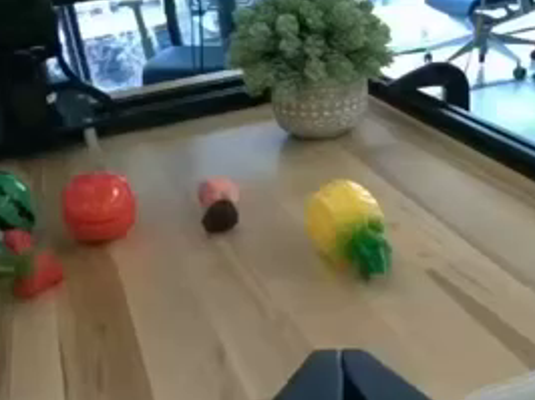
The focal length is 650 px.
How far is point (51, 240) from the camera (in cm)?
49.8
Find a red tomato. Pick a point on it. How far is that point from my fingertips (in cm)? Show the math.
Where the fingertips would meet: at (341, 377), depth ≈ 10.9 cm
Red tomato: at (99, 204), depth ≈ 47.4 cm
Ahead = object depth - fingertip depth = 47.4 - 10.9 = 36.5 cm
Right of the fingertips ≈ -14.0 cm
Down from the fingertips ≈ -6.4 cm
Straight-line distance = sqrt(ahead^2 + right^2 + down^2) = sqrt(36.5^2 + (-14.0)^2 + (-6.4)^2) = 39.6 cm
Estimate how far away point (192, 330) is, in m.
0.38
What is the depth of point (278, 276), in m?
0.42
